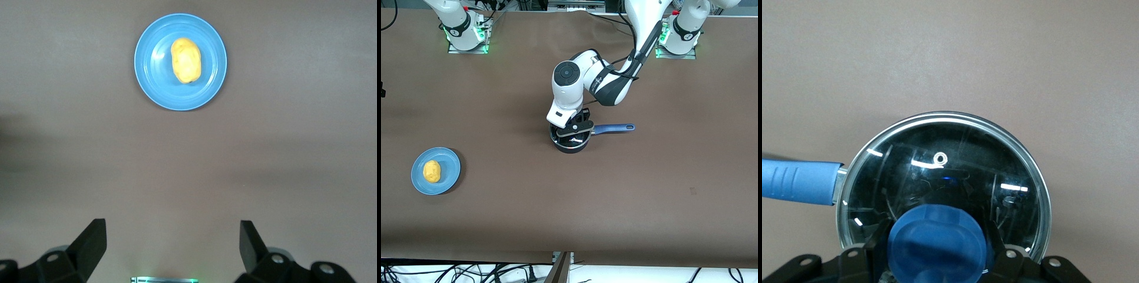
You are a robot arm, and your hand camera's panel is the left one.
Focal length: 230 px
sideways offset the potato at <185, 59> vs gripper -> 0.5cm right.
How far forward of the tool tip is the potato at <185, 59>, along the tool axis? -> Roughly 32.0cm.
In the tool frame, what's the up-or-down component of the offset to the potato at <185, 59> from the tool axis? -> 19.1cm up.
